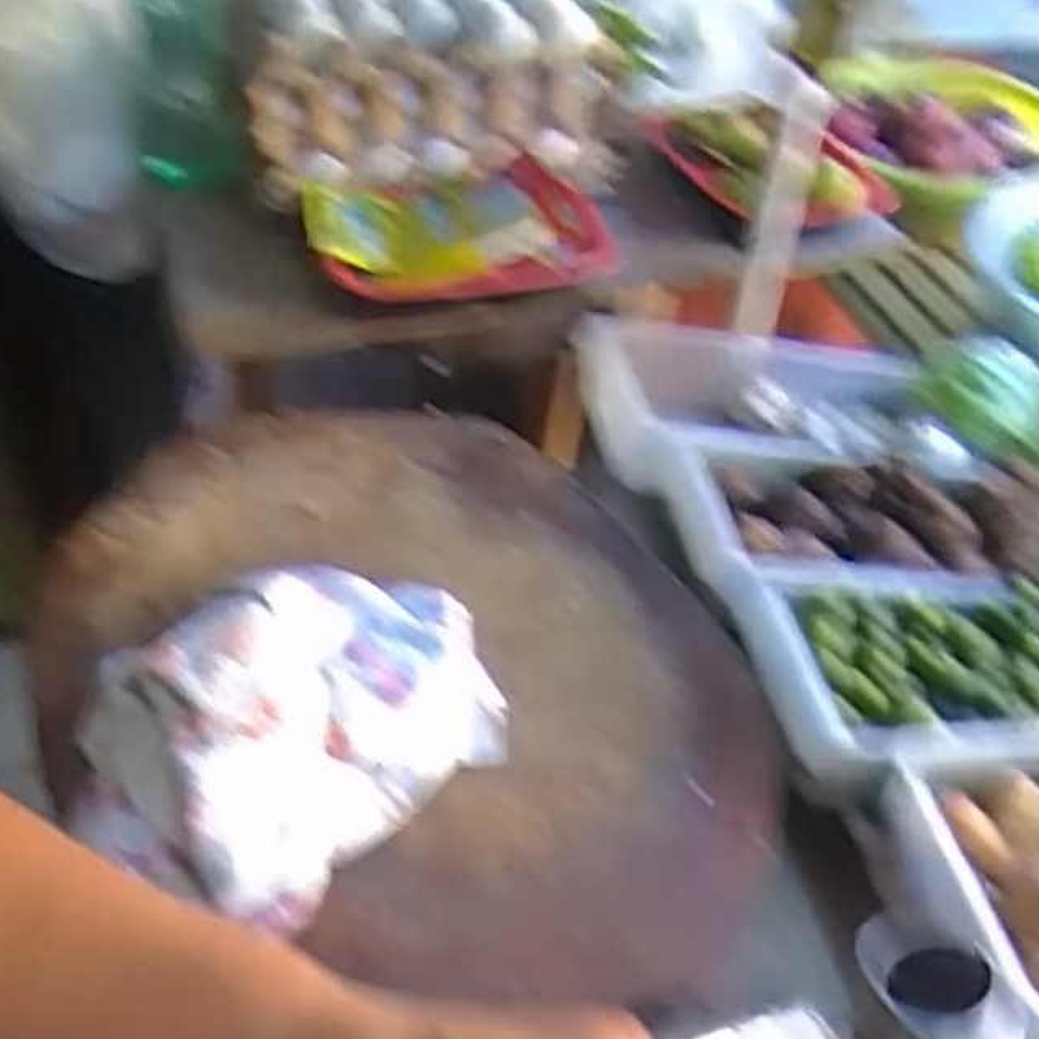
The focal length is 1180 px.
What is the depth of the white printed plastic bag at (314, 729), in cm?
65.4
